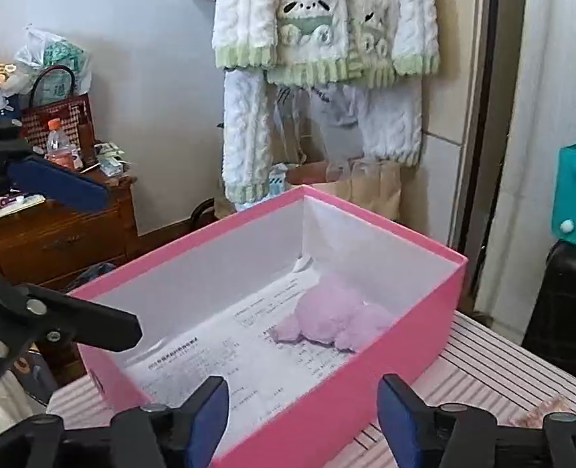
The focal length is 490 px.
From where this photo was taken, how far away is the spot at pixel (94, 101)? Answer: 144.7 cm
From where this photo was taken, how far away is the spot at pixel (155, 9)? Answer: 144.2 cm
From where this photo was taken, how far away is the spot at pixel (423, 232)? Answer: 153.6 cm
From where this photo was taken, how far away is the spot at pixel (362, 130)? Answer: 139.1 cm
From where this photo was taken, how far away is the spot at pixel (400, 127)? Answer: 135.9 cm
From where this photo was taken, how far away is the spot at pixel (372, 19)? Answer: 111.0 cm
